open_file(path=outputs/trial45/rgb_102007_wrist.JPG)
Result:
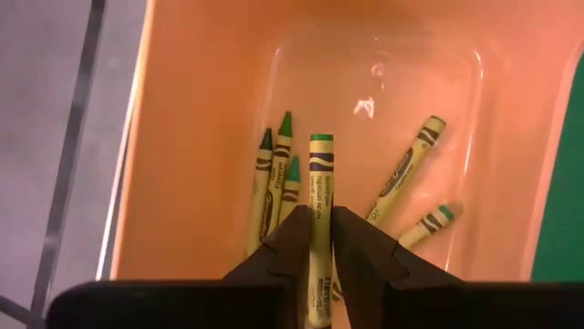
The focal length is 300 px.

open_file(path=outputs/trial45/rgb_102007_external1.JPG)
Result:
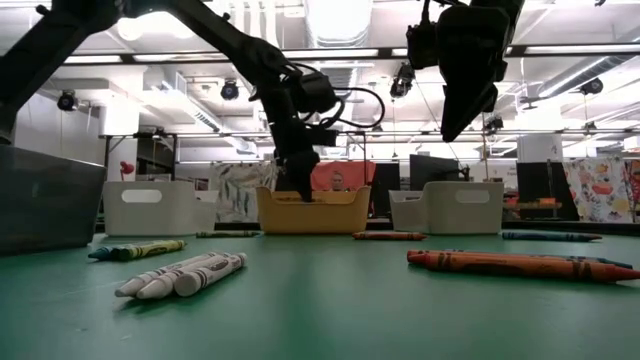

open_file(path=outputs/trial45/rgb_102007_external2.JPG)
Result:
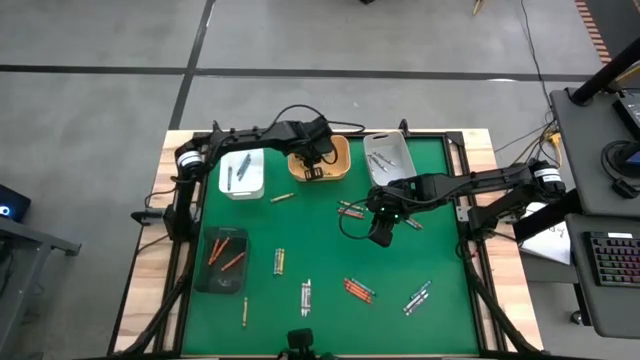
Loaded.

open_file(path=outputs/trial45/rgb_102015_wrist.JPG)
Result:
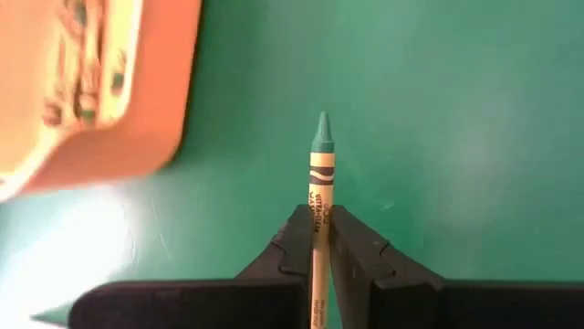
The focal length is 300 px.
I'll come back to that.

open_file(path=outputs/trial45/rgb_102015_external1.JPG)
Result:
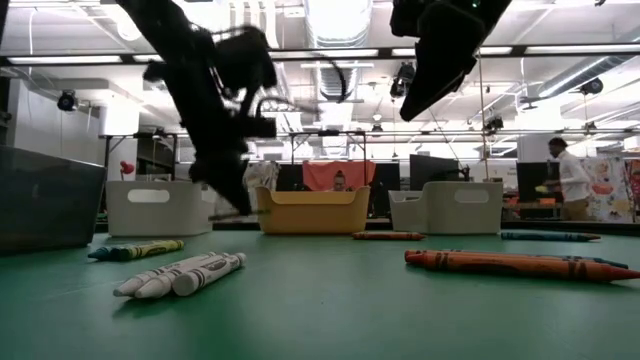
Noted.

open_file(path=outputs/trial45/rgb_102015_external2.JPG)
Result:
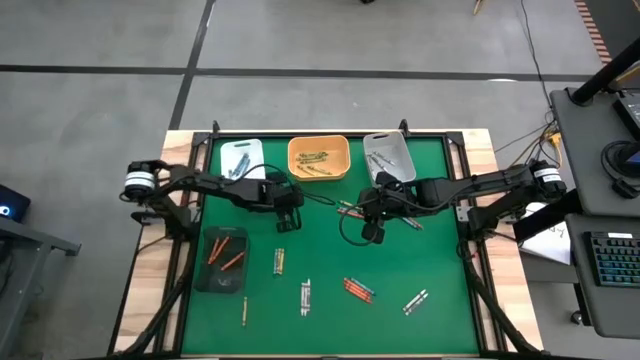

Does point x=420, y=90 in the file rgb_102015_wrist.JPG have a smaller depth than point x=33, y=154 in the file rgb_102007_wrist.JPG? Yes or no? Yes
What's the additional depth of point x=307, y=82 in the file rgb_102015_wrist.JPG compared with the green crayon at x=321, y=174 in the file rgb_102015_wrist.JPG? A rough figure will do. 5 centimetres
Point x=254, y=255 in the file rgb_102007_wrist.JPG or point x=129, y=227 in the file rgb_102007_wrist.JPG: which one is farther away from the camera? Point x=129, y=227 in the file rgb_102007_wrist.JPG
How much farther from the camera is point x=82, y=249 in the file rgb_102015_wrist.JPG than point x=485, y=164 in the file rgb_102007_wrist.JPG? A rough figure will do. 5 centimetres
